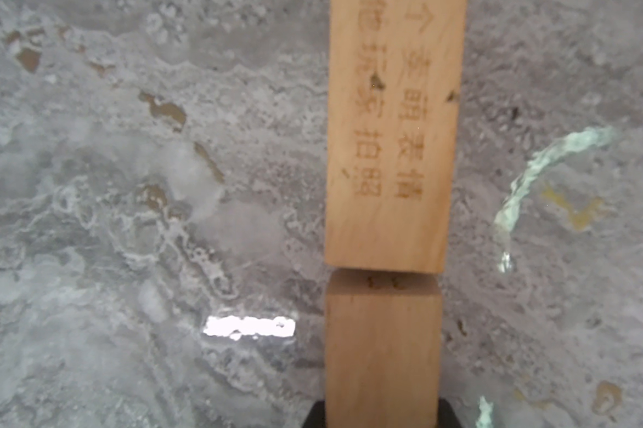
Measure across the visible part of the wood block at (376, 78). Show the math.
Real size ~ 2.4 cm
Edge pixels: (329, 76), (459, 82)
Size in the image = sqrt((459 - 329)**2 + (82 - 76)**2) = 130 px
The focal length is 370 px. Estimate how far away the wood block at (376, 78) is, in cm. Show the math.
Depth = focal length * real size / size in the image = 370 * 2.4 / 130 = 6.8 cm
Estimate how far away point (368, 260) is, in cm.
7.5
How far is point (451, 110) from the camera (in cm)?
6.9
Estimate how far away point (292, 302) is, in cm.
9.3
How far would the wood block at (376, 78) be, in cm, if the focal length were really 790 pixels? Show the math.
Depth = focal length * real size / size in the image = 790 * 2.4 / 130 = 14.6 cm
